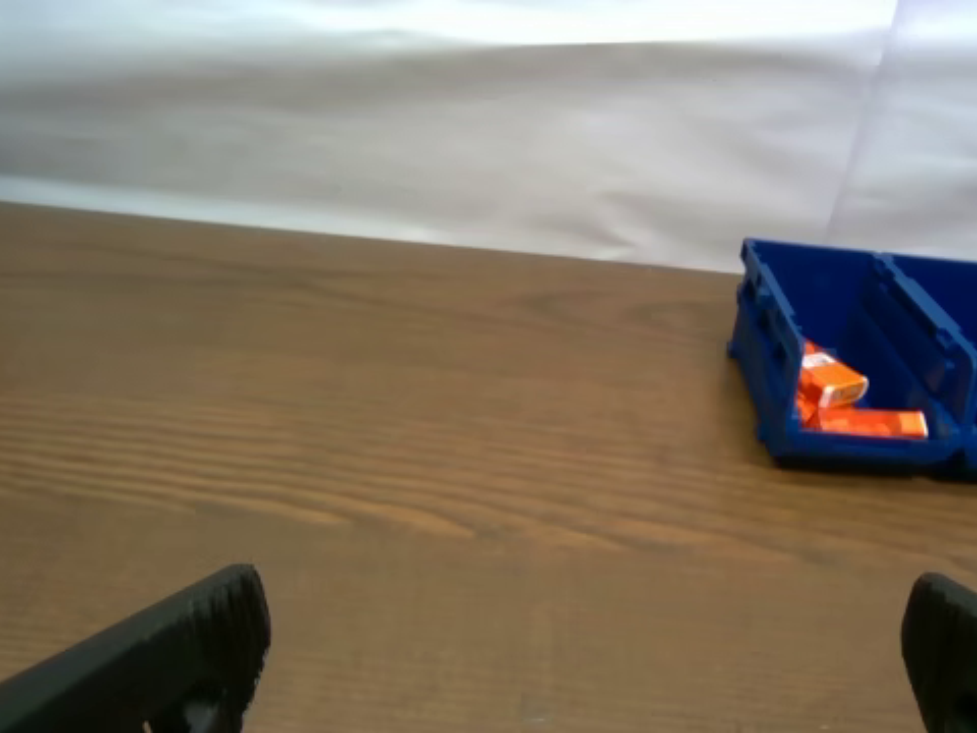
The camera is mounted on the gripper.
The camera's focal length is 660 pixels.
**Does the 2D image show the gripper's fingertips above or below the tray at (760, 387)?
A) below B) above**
A)

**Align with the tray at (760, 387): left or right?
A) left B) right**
B)

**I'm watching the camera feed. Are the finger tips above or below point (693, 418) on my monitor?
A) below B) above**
A)

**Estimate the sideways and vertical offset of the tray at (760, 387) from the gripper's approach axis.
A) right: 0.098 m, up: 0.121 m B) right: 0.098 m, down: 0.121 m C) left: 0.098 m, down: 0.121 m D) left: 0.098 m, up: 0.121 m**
B)

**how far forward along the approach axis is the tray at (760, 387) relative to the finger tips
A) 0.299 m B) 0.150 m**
A)

